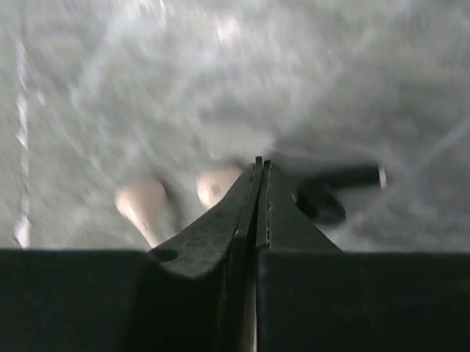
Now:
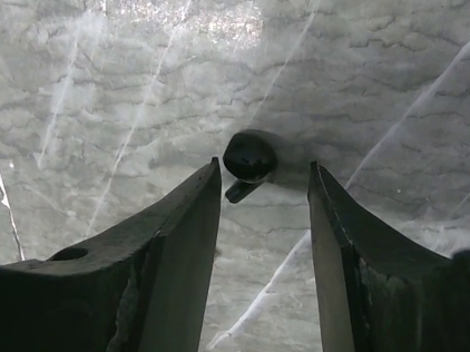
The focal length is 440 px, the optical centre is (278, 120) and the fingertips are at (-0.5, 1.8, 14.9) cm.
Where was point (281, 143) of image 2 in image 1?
[357, 111]
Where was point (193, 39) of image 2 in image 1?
out of view
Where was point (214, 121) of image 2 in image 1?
[288, 78]
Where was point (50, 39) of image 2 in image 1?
out of view
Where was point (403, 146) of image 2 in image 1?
out of view
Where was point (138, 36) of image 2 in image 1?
out of view
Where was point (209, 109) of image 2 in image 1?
[287, 63]
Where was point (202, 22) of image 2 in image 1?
out of view
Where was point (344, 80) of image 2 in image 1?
[445, 49]
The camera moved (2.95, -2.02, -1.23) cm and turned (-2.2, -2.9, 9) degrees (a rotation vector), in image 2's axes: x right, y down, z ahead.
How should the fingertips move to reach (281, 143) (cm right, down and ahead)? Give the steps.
In image 1: (357, 111)
Lens distortion: small
Without the rotation = (357, 111) rotated by (2.2, 2.9, -9) degrees = (377, 80)
Disparity in x = 377 − 281 = 96 px
Pixels from centre = 377 − 278 = 99 px
Depth = (focal length × move right − pixels from centre × move ahead) ÷ disparity = (440 × 2.95 − 99 × (-1.23)) ÷ 96 = (1298 − (-121.77)) ÷ 96 = 1419.77 ÷ 96 = 14.8 cm
Right of the camera = (x − centre x) × depth ÷ focal length = (281 − 278) × 14.8 ÷ 440 = 0.1 cm
Down from the camera = (y − centre y) × depth ÷ focal length = (143 − 120) × 14.8 ÷ 440 = 0.8 cm
Offset = (right, down, depth) − fingertips = (0.1, 0.8, 14.8) − (-0.5, 1.8, 14.9) = (0.6, -1.0, -0.1) cm
If I closed now, would that point be between the fingertips? maybe
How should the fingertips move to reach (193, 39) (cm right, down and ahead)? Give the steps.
In image 1: out of view, so can't triangulate
Estimated depth ≈ 13.6 cm
Right of the camera = (x − centre x) × depth ÷ focal length = (193 − 278) × 13.6 ÷ 440 = -2.6 cm
Down from the camera = (y − centre y) × depth ÷ focal length = (39 − 120) × 13.6 ÷ 440 = -2.5 cm
Offset = (right, down, depth) − fingertips = (-2.6, -2.5, 13.6) − (-0.5, 1.8, 14.9) = (-2.1, -4.3, -1.3) cm
If I closed now, would that point be between the fingertips? no
